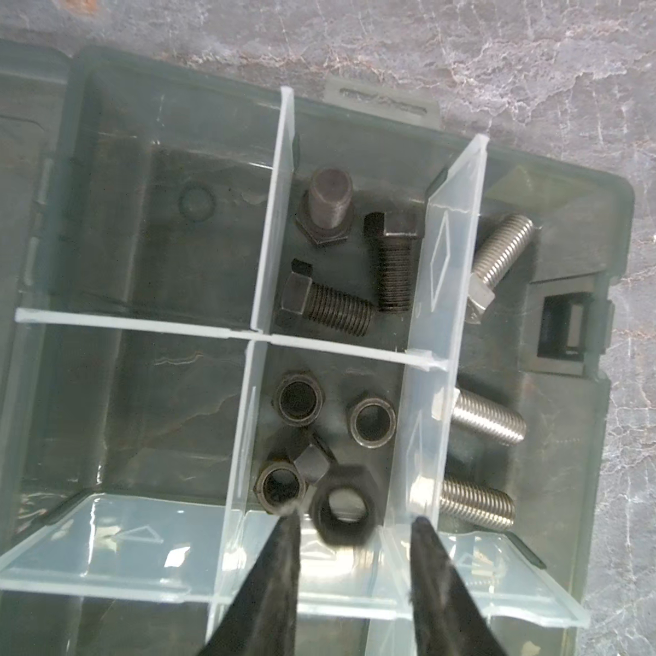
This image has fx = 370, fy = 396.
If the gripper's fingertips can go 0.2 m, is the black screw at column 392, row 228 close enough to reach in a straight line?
yes
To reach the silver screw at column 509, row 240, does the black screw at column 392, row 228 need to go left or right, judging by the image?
right
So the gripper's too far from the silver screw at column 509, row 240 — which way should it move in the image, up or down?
up
